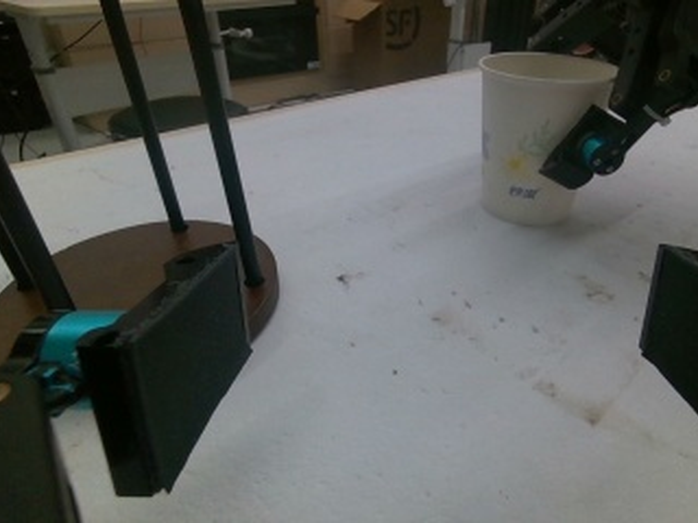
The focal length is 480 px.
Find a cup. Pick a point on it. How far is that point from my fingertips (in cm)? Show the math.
Where the fingertips would meet: at (441, 292), depth ≈ 11.4 cm
Cup: at (542, 88), depth ≈ 22.4 cm
Forward = object depth - fingertip depth = 22.4 - 11.4 = 11.0 cm
Right of the fingertips ≈ 5.7 cm
Down from the fingertips ≈ -9.0 cm
Total distance = √(forward² + right² + down²) = √(11.0² + 5.7² + (-9.0)²) = 15.3 cm
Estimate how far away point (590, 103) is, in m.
0.227
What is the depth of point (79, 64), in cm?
157.3
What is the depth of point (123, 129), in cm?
102.9
